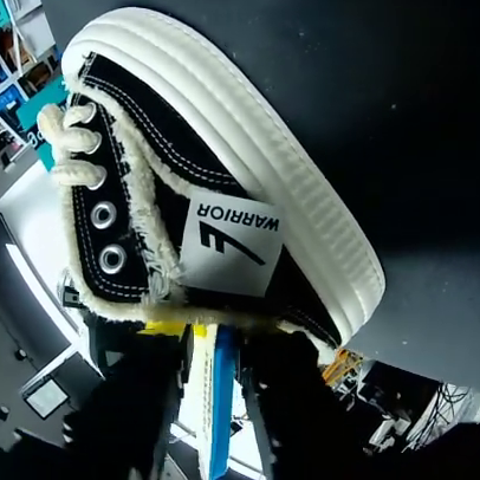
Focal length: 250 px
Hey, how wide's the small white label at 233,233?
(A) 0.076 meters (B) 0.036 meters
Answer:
B
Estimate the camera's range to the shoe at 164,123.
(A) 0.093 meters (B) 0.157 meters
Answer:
A
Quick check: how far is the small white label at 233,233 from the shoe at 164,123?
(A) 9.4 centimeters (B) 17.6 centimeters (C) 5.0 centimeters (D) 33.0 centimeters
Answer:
C
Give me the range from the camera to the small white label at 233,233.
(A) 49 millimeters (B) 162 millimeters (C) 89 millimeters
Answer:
C
